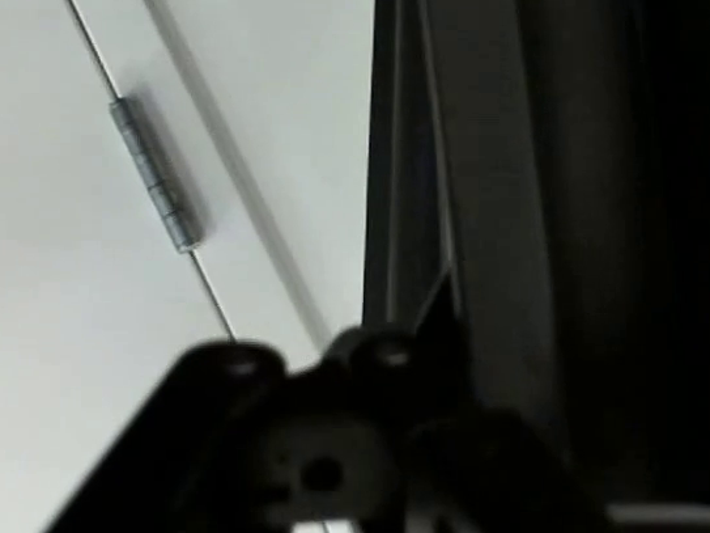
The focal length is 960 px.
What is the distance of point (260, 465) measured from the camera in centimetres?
10.9

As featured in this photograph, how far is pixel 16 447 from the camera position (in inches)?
29.22

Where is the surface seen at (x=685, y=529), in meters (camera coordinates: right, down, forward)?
(0.032, 0.026, 0.094)

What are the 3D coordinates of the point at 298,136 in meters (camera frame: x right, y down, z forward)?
(-0.042, -0.098, 0.723)

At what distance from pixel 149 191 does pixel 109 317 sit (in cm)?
9.8

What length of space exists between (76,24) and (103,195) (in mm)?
133

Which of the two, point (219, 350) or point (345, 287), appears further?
point (345, 287)

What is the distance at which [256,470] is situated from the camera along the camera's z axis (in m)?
0.102

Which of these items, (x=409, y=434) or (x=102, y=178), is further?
(x=102, y=178)

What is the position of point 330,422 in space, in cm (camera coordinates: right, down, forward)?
(-0.3, 1.8, 11.7)

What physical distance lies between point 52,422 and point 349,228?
262 millimetres

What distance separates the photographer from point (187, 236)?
28.61 inches

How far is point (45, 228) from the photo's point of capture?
28.97 inches

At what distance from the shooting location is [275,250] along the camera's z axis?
0.728 meters

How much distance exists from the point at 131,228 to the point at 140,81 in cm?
11.2

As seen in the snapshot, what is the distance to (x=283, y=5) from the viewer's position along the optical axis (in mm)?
722

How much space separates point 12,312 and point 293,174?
0.759ft

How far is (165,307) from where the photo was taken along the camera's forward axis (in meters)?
0.732

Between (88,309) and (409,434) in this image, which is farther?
(88,309)

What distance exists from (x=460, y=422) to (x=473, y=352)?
2.8cm

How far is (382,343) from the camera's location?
0.130 meters
